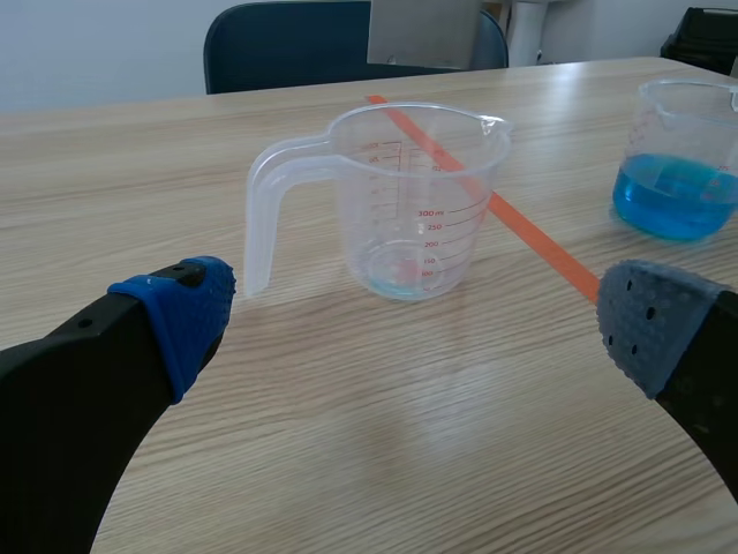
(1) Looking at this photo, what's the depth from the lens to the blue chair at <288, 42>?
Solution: Maybe 61.1 cm.
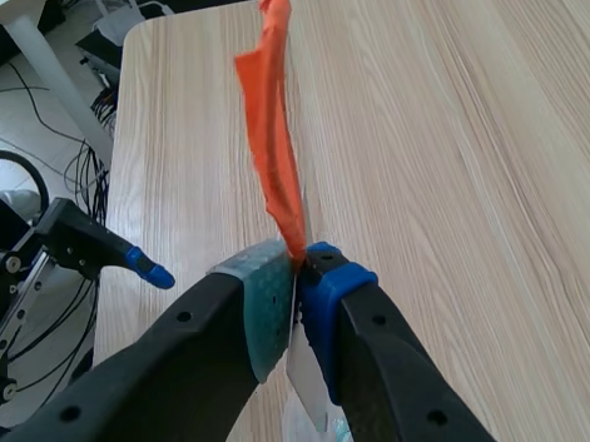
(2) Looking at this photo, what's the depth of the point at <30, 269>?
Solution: Maybe 34.9 cm.
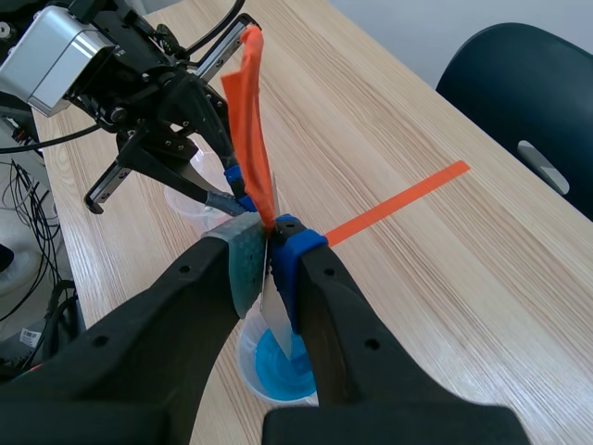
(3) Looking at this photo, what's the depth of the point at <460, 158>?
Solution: Maybe 51.5 cm.
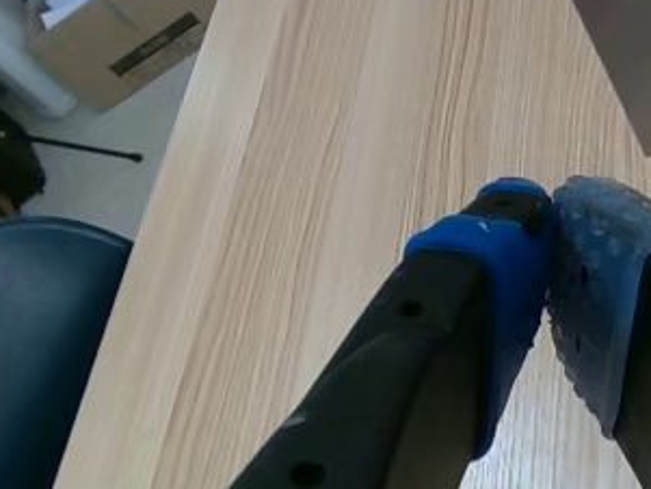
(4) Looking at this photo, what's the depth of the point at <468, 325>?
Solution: Maybe 10.0 cm.
